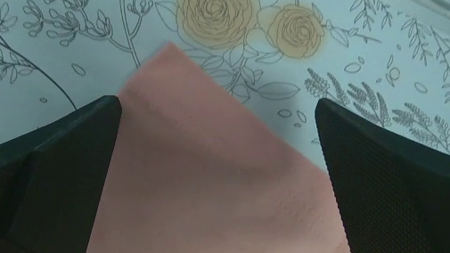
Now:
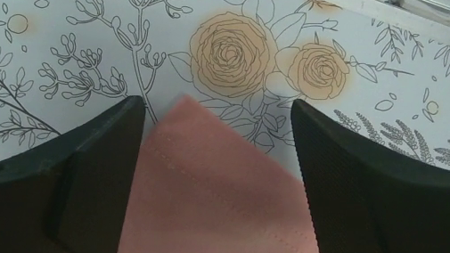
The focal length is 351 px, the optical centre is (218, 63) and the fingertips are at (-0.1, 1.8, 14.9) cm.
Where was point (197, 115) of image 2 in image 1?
[180, 63]
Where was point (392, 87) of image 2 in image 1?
[361, 52]
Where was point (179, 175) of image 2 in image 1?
[160, 118]
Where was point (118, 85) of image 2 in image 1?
[103, 28]
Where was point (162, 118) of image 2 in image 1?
[146, 63]
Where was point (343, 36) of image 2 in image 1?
[322, 0]
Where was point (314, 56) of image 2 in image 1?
[293, 17]
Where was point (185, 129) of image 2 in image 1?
[168, 76]
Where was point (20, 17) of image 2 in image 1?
out of view
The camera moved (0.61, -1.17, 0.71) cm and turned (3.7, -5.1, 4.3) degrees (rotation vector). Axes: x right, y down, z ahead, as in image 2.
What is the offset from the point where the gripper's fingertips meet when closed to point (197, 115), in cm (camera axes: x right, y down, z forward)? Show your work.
Match in image 1: (180, 63)
Lens distortion: small
With the camera's turn undone = (180, 63) rotated by (-3.7, 5.1, -4.3) degrees = (212, 87)
Disparity in y = 87 − 115 = -28 px
Pixels from centre = 87 − 63 = 24 px
Depth = (focal length × move down − pixels from centre × move ahead) ÷ disparity = (351 × (-1.17) − 24 × 0.71) ÷ (-28) = (-410.67 − 17.04) ÷ (-28) = -427.71 ÷ (-28) = 15.3 cm
Right of the camera = (x − centre x) × depth ÷ focal length = (197 − 218) × 15.3 ÷ 351 = -0.9 cm
Down from the camera = (y − centre y) × depth ÷ focal length = (115 − 63) × 15.3 ÷ 351 = 2.3 cm
Offset = (right, down, depth) − fingertips = (-0.9, 2.3, 15.3) − (-0.1, 1.8, 14.9) = (-0.8, 0.5, 0.4) cm
Would the fingertips close on that exact spot? yes
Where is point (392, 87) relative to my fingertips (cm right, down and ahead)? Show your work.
Match in image 1: (361, 52)
Lens distortion: small
With the camera's turn undone = (361, 52) rotated by (-3.7, 5.1, -4.3) degrees = (398, 62)
Disparity in y = 62 − 87 = -25 px
Pixels from centre = 62 − 63 = -1 px
Depth = (focal length × move down − pixels from centre × move ahead) ÷ disparity = (351 × (-1.17) − (-1) × 0.71) ÷ (-25) = (-410.67 − (-0.71)) ÷ (-25) = -409.96 ÷ (-25) = 16.4 cm
Right of the camera = (x − centre x) × depth ÷ focal length = (392 − 218) × 16.4 ÷ 351 = 8.1 cm
Down from the camera = (y − centre y) × depth ÷ focal length = (87 − 63) × 16.4 ÷ 351 = 1.1 cm
Offset = (right, down, depth) − fingertips = (8.1, 1.1, 16.4) − (-0.1, 1.8, 14.9) = (8.2, -0.7, 1.5) cm
Would the fingertips close on that exact spot? no
